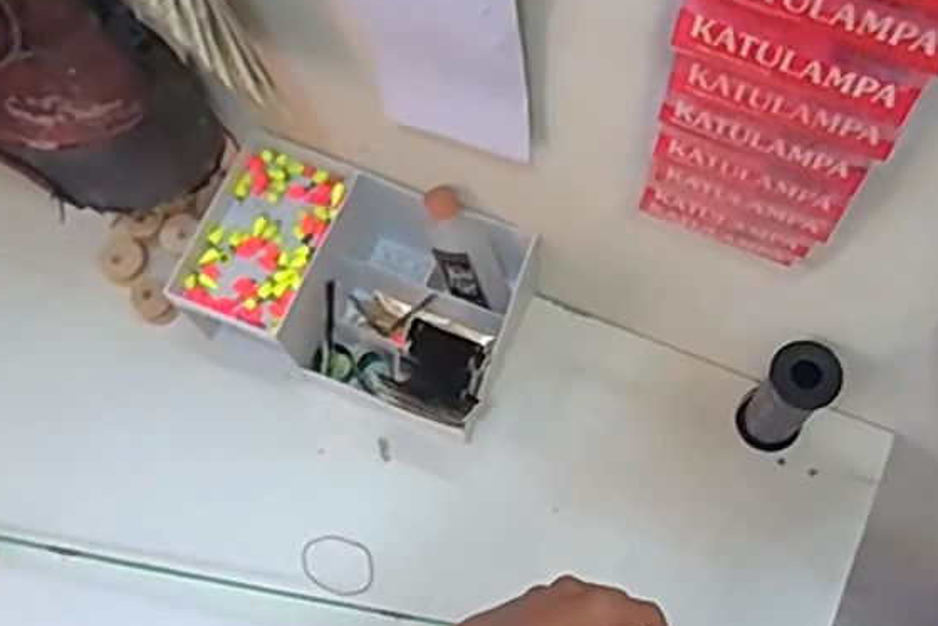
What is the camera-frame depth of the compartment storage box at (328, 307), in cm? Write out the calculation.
Edge pixels: (198, 222), (510, 338)
Physical span parallel to the image plane ≈ 25.4 cm
Span in the image = √((510 − 198)² + (338 − 222)²) = 333 px
Focal length ≈ 960 px
Depth = focal length × physical span / span in the image = 960 × 25.4 / 333 = 73.2 cm
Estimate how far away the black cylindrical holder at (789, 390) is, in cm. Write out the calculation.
Edge pixels: (832, 349), (743, 440)
Physical span parallel to the image plane ≈ 9.3 cm
Span in the image = √((832 − 743)² + (440 − 349)²) = 127 px
Depth = focal length × physical span / span in the image = 960 × 9.3 / 127 = 70.3 cm
